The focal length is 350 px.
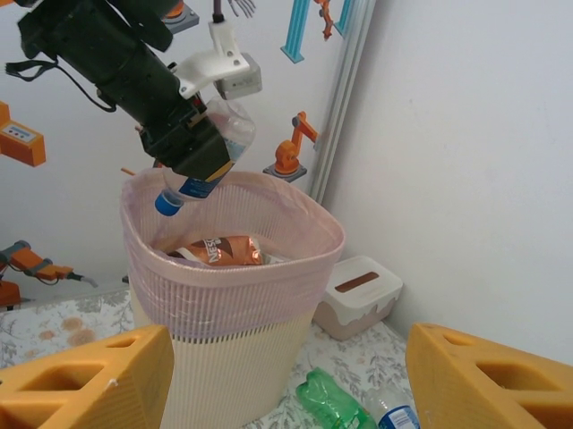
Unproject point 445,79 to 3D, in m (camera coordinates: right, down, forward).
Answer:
(0.297, -0.254, 0.659)

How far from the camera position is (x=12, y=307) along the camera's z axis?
631 millimetres

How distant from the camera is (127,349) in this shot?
0.076 metres

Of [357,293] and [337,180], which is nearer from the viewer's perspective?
[357,293]

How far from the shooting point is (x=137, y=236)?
0.328 metres

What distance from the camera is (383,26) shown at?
2.533 ft

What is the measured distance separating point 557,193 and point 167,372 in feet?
2.019

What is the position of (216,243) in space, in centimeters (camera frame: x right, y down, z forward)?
(-9.4, 3.9, 46.6)

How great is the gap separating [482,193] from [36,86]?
748 mm

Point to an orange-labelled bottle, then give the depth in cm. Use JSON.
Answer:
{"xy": [220, 249], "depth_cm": 46.1}

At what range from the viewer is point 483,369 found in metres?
0.070

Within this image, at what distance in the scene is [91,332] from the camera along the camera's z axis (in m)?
0.590

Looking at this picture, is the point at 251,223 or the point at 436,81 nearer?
the point at 251,223

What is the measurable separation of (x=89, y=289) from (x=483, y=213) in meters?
0.787

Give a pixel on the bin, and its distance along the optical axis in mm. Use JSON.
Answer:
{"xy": [233, 296], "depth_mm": 343}

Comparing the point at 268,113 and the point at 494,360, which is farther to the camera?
the point at 268,113

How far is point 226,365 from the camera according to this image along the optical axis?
0.400 meters

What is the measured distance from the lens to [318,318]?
709mm

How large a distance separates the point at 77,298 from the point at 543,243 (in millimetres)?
801
